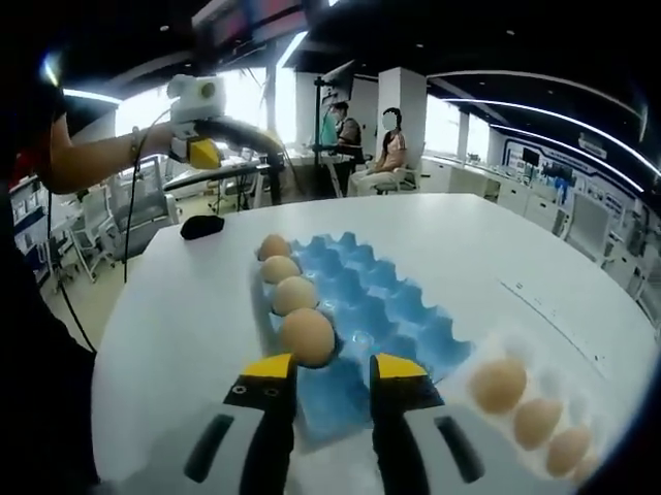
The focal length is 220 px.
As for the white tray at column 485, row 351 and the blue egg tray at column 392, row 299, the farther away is the blue egg tray.
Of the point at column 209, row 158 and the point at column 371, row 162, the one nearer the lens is the point at column 209, row 158.
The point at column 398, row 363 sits 9.5 centimetres from the camera.
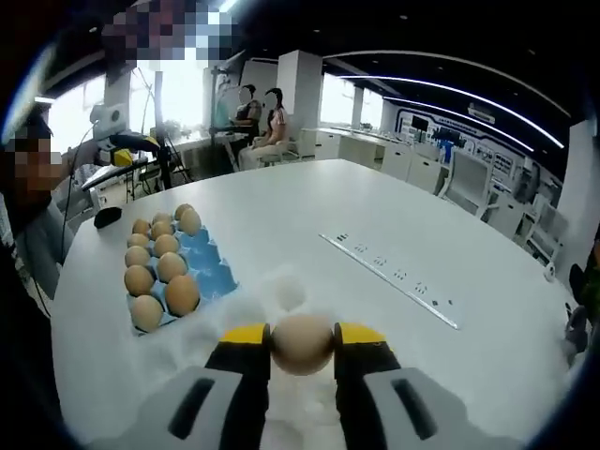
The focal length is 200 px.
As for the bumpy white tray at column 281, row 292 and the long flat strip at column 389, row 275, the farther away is the long flat strip.
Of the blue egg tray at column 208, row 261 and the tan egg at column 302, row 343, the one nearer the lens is the tan egg.
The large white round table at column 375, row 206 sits 48.5 centimetres from the camera.
